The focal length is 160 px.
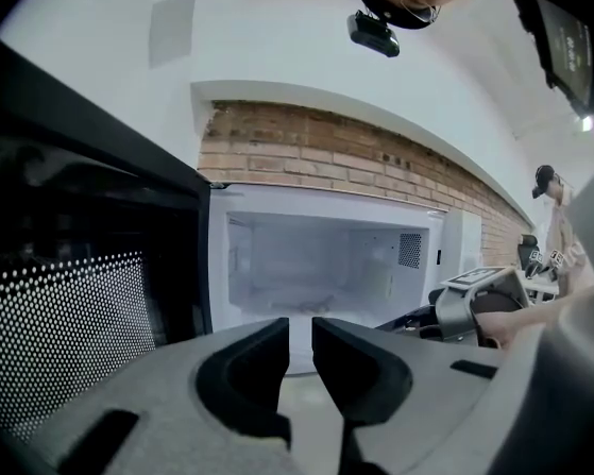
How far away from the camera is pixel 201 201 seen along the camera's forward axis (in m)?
0.125

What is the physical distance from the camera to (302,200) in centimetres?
16.9

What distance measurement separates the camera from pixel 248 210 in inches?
6.36

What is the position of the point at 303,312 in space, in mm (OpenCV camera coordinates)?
(13, 155, 308)

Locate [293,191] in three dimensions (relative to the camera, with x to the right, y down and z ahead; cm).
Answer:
(-0.3, -4.9, 16.7)

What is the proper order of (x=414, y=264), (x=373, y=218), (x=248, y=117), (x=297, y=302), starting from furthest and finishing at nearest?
(x=248, y=117) > (x=297, y=302) > (x=414, y=264) > (x=373, y=218)

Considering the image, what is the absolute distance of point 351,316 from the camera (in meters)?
0.292

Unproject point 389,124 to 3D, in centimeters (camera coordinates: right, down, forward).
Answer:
(37.3, -46.1, 51.7)

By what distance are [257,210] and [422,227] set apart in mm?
229

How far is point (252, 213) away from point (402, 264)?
261mm

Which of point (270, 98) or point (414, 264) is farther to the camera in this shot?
point (270, 98)

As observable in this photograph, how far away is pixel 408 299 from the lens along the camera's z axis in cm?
22.8

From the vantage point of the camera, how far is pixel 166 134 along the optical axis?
0.996 ft

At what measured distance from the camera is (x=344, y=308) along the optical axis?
0.328 meters

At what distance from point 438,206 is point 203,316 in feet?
3.313

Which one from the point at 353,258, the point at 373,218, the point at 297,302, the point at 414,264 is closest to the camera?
the point at 373,218

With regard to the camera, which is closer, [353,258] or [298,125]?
[353,258]

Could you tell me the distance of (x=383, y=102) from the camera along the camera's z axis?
1.429 feet

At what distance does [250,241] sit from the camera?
400 millimetres

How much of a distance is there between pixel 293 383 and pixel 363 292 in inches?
10.29

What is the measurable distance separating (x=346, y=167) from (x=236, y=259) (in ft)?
1.677

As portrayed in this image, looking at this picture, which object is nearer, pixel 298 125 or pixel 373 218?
pixel 373 218

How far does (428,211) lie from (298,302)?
0.318m
